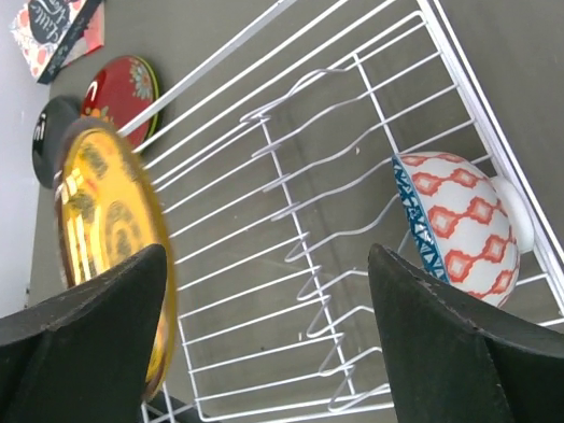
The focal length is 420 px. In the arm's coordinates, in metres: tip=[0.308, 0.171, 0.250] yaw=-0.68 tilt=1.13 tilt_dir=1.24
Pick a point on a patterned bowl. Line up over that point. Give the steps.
Patterned bowl: at (469, 221)
Where the gripper would land: (437, 255)
Offset right in the image ≈ 0.047 m
Offset up in the image ≈ 0.017 m
Image right, in the arm's axes = (cos(yaw), sin(yaw)) = (cos(-0.68), sin(-0.68)) = (0.778, -0.629)
Image up, in the arm's axes = (-sin(yaw), cos(yaw)) = (0.629, 0.778)
Move = offset right * image right + offset up * image up = 0.047 * (0.778, -0.629) + 0.017 * (0.629, 0.778) = (0.047, -0.016) m
Goal = tip + move = (0.308, 0.171) + (0.047, -0.016) = (0.355, 0.155) m
Length of the move = sqrt(0.047^2 + (-0.016)^2) = 0.050 m
Already lined up (within 0.02 m)? 0.050 >= 0.02, so no
